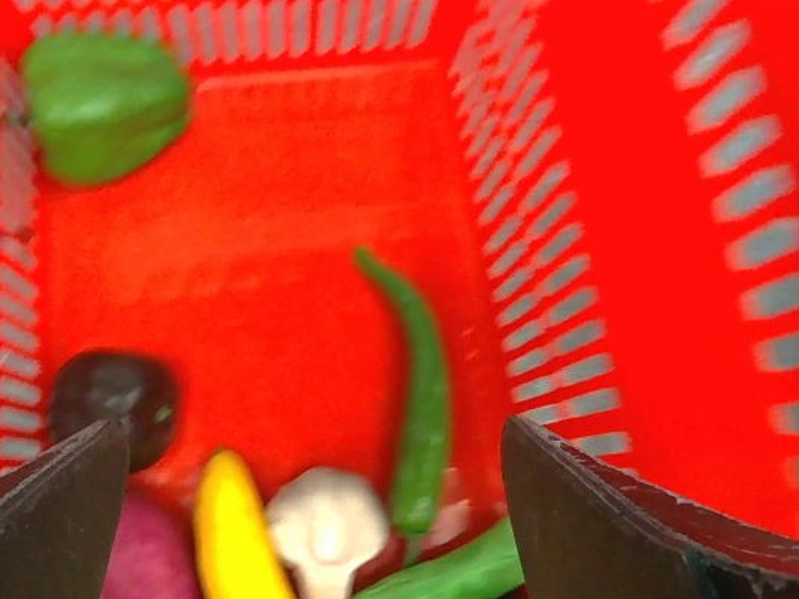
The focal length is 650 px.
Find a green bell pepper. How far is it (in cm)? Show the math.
Location: (105, 103)
Edge pixels: (27, 107), (188, 107)
Span in the image = 188 - 27 = 161 px
Physical span ≈ 8.6 cm
Distance = focal length · physical span / span in the image = 650 · 8.6 / 161 = 34.7 cm
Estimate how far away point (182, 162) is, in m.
0.391
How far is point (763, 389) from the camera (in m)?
0.186
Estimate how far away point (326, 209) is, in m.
0.387
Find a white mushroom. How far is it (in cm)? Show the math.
Location: (329, 523)
Edge pixels: (297, 581), (388, 539)
Span in the image = √((388 - 297)² + (581 - 539)²) = 100 px
Physical span ≈ 5.1 cm
Distance = focal length · physical span / span in the image = 650 · 5.1 / 100 = 33.1 cm
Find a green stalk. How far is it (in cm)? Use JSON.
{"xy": [424, 593], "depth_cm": 31.2}
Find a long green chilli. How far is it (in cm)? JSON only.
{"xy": [420, 390], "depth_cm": 34.1}
